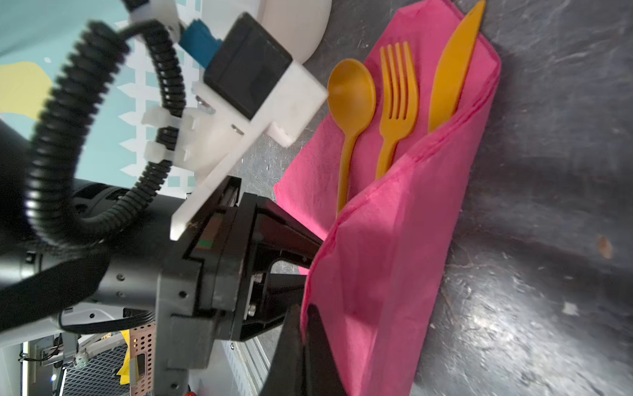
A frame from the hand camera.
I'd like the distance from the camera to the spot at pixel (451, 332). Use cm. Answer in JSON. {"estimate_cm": 13.0}
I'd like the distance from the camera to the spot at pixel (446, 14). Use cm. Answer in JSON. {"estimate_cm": 11.8}
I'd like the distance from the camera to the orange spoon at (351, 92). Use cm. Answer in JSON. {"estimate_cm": 16.1}
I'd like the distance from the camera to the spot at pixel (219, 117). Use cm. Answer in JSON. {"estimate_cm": 10.7}
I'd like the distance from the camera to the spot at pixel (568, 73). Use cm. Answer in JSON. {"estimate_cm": 9.3}
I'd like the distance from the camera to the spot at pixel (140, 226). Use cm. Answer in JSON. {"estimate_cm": 11.2}
